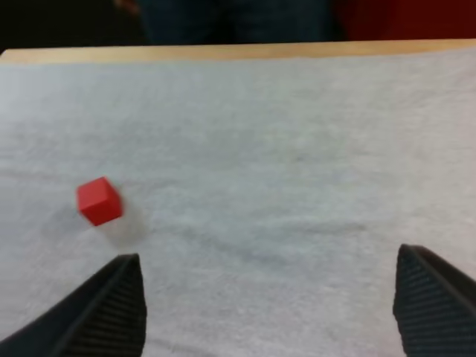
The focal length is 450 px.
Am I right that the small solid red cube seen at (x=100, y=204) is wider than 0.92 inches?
Yes.
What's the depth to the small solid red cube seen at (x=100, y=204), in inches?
21.7
